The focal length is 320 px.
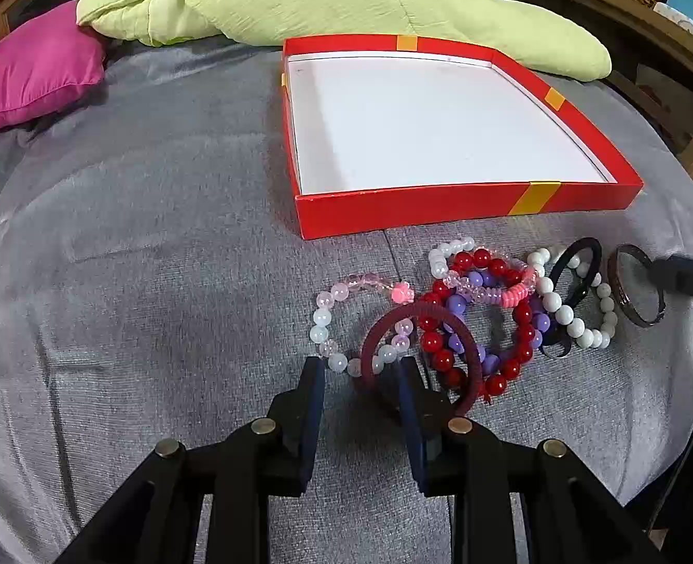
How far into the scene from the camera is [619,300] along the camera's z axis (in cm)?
14.5

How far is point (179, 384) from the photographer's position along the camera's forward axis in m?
0.12

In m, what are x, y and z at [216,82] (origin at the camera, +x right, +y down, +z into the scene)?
(-0.144, -0.218, 0.279)

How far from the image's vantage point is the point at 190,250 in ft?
0.52

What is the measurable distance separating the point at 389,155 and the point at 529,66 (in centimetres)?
39.0

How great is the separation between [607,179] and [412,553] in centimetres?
30.3

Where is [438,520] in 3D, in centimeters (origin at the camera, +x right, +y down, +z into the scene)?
(3.6, 9.7, 9.9)

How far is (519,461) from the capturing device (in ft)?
0.20

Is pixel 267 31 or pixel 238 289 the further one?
pixel 267 31

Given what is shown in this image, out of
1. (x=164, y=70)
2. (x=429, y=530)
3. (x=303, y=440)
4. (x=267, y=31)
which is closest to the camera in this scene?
(x=303, y=440)

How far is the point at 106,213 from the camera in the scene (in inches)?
6.91

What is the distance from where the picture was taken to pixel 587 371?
0.13 meters

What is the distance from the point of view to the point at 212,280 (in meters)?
0.15

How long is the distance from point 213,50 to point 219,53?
1.1 cm

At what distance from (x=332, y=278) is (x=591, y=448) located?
0.524ft

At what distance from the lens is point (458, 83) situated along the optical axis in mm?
265

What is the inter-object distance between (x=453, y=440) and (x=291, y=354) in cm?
7.9

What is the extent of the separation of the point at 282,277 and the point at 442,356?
8.1 centimetres

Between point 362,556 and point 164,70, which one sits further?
point 164,70

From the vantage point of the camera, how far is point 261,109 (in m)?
0.24

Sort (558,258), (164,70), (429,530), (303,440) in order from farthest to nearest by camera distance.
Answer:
(164,70) → (558,258) → (429,530) → (303,440)

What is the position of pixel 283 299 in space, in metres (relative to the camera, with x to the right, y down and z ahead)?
(-0.029, 0.008, 0.144)

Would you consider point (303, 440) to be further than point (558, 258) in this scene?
No
